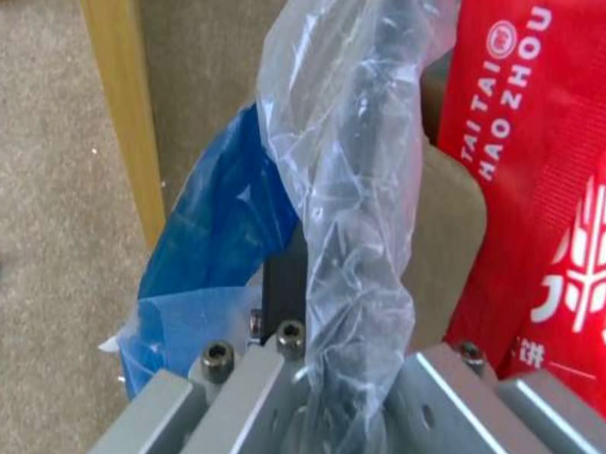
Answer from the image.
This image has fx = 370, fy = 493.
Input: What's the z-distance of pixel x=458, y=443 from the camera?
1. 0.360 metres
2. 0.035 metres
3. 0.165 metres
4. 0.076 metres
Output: 4
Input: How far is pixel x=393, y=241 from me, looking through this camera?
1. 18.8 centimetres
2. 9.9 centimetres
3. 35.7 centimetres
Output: 2
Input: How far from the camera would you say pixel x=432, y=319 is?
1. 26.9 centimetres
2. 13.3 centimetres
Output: 2
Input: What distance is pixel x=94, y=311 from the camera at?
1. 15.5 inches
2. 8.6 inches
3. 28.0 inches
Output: 1
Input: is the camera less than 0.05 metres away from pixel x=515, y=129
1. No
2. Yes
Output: 1
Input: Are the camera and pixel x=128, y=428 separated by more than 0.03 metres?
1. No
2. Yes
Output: 2
